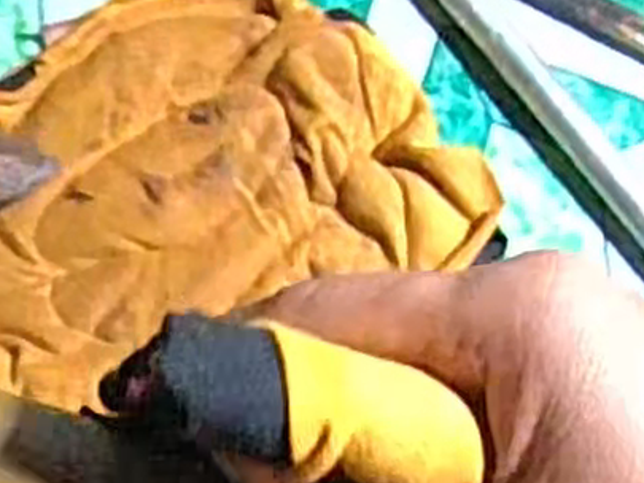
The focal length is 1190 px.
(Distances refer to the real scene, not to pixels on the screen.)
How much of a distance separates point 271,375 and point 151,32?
206 millimetres

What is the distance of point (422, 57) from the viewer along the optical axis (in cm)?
36.4

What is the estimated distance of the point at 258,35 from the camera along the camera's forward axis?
1.163 ft

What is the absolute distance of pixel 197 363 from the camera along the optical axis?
17.3cm

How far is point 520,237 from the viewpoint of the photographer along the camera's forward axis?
13.52 inches

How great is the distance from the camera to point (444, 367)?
189 mm

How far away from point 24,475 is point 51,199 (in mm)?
163

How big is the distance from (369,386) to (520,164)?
0.18m

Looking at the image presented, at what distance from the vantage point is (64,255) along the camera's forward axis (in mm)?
347

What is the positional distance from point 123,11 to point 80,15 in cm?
1.7

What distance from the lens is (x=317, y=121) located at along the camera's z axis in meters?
0.34

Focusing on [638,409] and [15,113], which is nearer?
[638,409]

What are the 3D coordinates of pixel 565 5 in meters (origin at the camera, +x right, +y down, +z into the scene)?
(0.073, -0.071, 0.358)

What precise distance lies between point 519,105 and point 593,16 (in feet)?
0.12

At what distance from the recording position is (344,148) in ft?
1.13

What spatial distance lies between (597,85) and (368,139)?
71 mm

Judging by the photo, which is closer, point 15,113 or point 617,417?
point 617,417

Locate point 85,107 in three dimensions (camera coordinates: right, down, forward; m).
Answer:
(-0.068, -0.038, 0.353)

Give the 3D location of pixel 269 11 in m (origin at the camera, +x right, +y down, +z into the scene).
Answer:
(-0.015, -0.067, 0.356)

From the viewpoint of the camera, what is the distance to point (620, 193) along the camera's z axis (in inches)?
13.15
